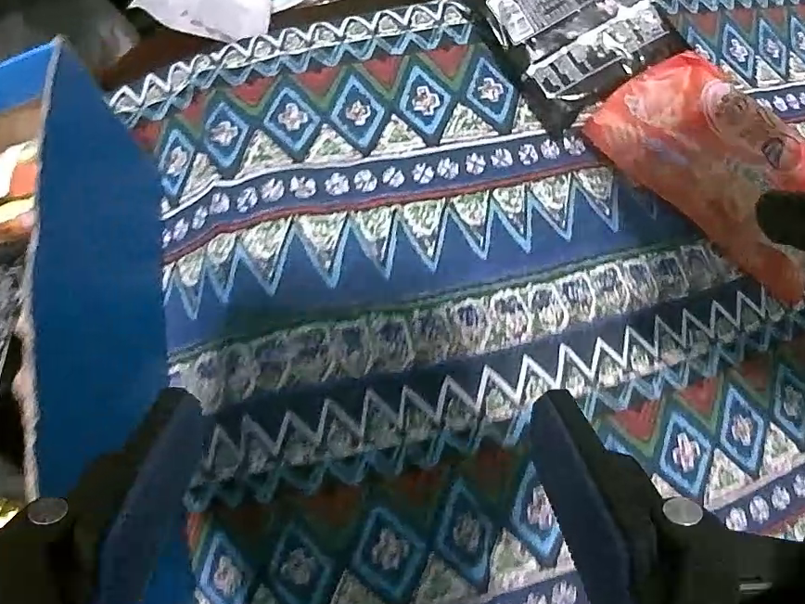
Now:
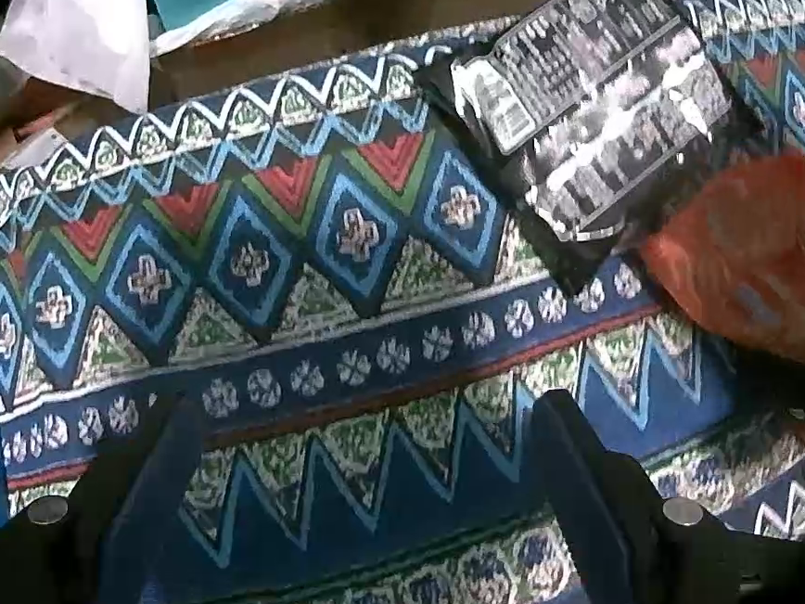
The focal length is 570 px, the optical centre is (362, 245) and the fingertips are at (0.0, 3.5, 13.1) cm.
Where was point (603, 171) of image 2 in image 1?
[576, 61]
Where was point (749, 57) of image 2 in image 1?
[694, 11]
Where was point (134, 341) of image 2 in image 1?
[283, 149]
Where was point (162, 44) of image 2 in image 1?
[277, 4]
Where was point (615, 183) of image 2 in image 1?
[584, 69]
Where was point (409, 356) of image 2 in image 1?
[457, 169]
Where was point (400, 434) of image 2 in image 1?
[451, 214]
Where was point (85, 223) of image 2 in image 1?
[248, 85]
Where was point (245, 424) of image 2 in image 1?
[353, 200]
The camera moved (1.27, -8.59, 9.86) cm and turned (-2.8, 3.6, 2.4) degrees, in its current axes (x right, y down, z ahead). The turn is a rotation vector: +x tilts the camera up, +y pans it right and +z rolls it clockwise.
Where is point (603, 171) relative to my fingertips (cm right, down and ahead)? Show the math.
Same point in image 1: (576, 61)
Lens distortion: too large to triangulate
Estimated depth ≈ 16.8 cm
Right of the camera ≈ 7.6 cm
Down from the camera ≈ -2.4 cm
Offset = (right, down, depth) - fingertips = (7.6, -2.4, 16.8) - (0.0, 3.5, 13.1) = (7.6, -5.9, 3.7) cm
Between the fingers? no
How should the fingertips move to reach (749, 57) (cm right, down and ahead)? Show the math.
Same point in image 1: (694, 11)
Lens distortion: significant, but it mostly cancels in the depth
Without the rotation = (694, 11) rotated by (2.8, -3.6, -2.4) degrees = (644, -27)
Disparity in x = 644 - 749 = -105 px
Pixels from centre = 644 - 362 = 282 px
Depth = (focal length × move right - pixels from centre × move ahead) / disparity = (570 × 1.27 - 282 × 9.86) / (-105) = (723.9 - 2780.52) / (-105) = -2056.62 / (-105) = 19.6 cm
Right of the camera ≈ 16.9 cm
Down from the camera ≈ -8.2 cm
Offset = (right, down, depth) - fingertips = (16.9, -8.2, 19.6) - (0.0, 3.5, 13.1) = (16.9, -11.7, 6.5) cm
Between the fingers? no
